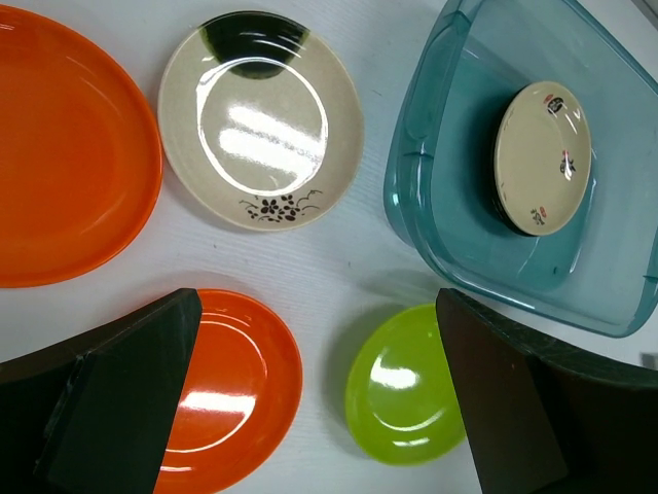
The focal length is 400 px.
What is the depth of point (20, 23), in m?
0.215
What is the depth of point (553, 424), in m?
0.073
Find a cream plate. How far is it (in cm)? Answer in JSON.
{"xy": [542, 156], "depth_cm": 41.7}
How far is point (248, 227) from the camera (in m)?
0.282
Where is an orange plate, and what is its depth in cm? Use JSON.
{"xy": [80, 159], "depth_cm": 24.0}
